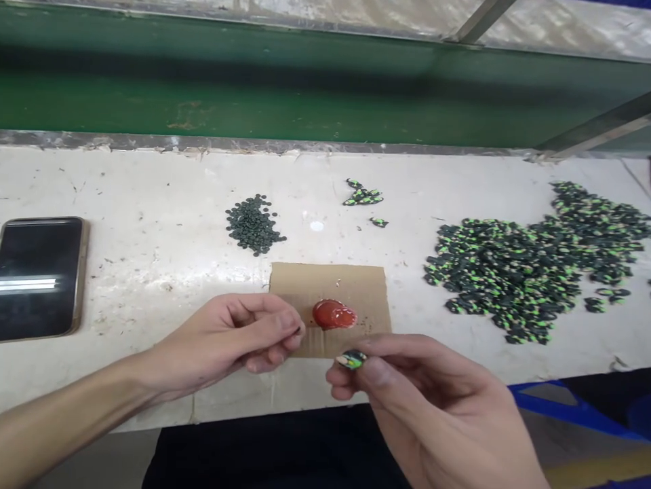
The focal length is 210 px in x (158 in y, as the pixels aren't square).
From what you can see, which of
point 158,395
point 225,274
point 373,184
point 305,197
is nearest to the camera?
point 158,395

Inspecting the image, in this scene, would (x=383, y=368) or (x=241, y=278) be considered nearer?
(x=383, y=368)

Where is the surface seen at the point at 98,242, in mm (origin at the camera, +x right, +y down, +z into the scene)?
(-246, -3, 170)

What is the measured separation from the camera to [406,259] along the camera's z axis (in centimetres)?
32.6

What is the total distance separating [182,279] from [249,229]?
0.355 feet

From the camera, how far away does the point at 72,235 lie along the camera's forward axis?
0.150 meters

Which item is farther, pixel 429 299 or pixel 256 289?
pixel 429 299

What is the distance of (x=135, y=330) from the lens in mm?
164

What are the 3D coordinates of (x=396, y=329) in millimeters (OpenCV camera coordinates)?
(76, 127, 280)

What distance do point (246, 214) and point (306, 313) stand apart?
0.169 m

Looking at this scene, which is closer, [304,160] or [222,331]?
[222,331]

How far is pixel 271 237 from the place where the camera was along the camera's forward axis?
0.846ft

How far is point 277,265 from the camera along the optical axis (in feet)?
0.820

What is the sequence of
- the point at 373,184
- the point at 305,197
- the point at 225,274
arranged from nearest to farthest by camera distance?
1. the point at 225,274
2. the point at 305,197
3. the point at 373,184

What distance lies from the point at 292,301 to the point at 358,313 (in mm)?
78

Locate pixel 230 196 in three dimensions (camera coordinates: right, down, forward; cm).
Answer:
(-12.1, -8.4, 25.7)

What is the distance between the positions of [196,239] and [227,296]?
11.6 centimetres

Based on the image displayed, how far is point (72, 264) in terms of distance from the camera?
0.146m

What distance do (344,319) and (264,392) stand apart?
12.3 centimetres

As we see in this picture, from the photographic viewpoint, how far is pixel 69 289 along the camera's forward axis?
0.456ft

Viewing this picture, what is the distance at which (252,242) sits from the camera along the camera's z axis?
0.794 ft

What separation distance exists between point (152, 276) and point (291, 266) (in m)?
0.160

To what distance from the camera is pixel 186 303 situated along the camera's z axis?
0.192m
